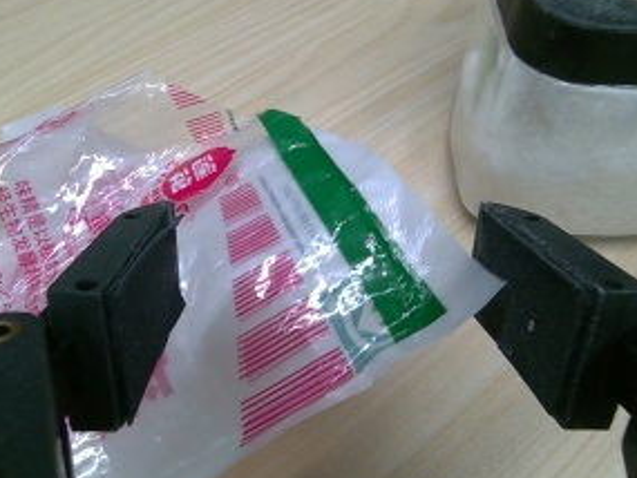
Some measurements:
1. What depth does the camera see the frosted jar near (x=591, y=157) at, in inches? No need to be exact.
6 in
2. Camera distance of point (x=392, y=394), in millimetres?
145 mm
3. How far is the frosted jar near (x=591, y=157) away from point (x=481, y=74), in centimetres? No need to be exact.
4 cm
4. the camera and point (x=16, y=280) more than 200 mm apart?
no
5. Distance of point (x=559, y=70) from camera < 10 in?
yes
